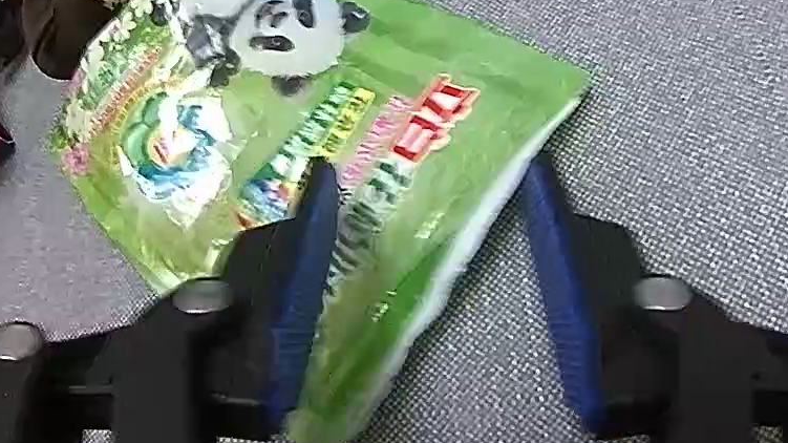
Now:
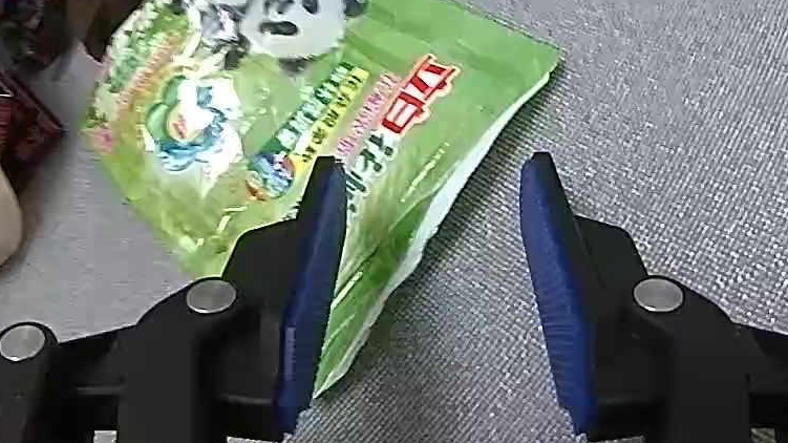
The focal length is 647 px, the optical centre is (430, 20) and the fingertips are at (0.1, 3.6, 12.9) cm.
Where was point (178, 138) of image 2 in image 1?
[160, 161]
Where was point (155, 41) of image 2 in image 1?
[134, 54]
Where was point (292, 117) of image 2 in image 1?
[286, 140]
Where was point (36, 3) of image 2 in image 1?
out of view
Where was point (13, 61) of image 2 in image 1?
out of view
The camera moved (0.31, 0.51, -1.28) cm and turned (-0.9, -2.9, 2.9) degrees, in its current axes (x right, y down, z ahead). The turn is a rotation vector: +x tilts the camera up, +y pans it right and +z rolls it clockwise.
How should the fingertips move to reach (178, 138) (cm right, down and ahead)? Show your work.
Match in image 1: (160, 161)
Lens distortion: too large to triangulate
Estimated depth ≈ 16.2 cm
Right of the camera ≈ -6.7 cm
Down from the camera ≈ 3.1 cm
From the fingertips = (right, down, depth) − fingertips = (-6.7, 3.1, 16.2) − (0.1, 3.6, 12.9) = (-6.8, -0.5, 3.3) cm
Would the fingertips close on that exact spot? no
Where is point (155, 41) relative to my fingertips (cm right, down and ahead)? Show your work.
Match in image 1: (134, 54)
Lens distortion: too large to triangulate
Estimated depth ≈ 17.5 cm
Right of the camera ≈ -7.9 cm
Down from the camera ≈ 0.6 cm
From the fingertips = (right, down, depth) − fingertips = (-7.9, 0.6, 17.5) − (0.1, 3.6, 12.9) = (-8.0, -3.0, 4.6) cm
Would the fingertips close on that exact spot? no
